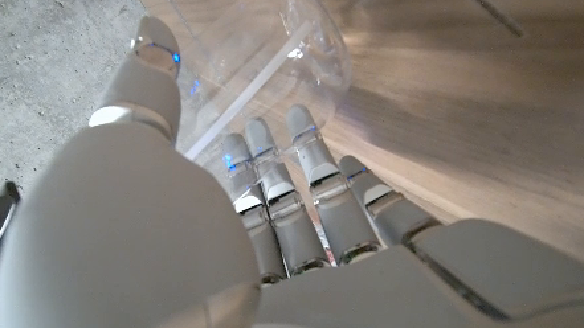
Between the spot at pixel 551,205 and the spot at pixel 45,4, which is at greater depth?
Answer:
the spot at pixel 45,4
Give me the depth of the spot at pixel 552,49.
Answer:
9.8 cm
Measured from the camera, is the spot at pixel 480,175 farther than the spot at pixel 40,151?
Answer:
no
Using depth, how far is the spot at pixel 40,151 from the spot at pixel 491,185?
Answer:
68.3 cm
